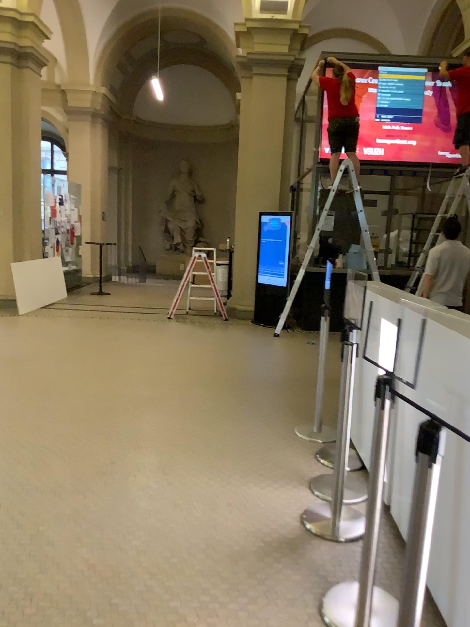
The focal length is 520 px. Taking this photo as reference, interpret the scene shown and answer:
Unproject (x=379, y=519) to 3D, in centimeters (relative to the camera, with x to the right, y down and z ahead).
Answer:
(73, 105, 264)

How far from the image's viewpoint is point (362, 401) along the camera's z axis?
3494 mm

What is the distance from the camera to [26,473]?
311cm

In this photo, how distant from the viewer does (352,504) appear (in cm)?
293

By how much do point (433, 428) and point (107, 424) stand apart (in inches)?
115

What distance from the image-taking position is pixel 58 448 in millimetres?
3449

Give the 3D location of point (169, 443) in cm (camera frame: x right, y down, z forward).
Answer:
(-46, 91, 360)

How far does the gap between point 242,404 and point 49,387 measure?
68.7 inches

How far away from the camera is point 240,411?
4.30 meters

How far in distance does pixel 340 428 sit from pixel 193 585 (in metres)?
1.67

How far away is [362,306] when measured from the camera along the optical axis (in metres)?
3.16

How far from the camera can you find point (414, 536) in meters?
1.51

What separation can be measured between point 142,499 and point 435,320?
6.11ft

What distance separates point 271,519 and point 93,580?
0.95 m

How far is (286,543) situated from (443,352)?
1.24 metres

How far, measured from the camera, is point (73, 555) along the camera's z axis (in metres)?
2.35

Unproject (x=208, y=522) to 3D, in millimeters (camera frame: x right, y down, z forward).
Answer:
(-143, 1078, 2670)

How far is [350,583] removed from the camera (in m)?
2.14
